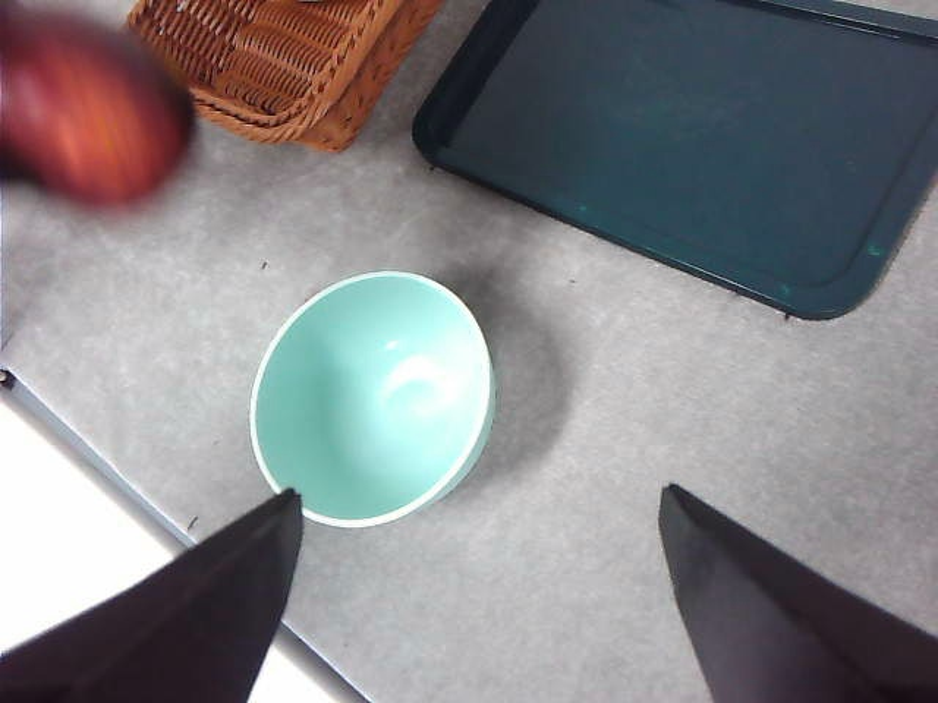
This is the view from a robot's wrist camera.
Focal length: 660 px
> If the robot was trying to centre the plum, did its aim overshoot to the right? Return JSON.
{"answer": "yes"}
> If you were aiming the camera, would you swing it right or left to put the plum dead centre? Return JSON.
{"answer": "left"}
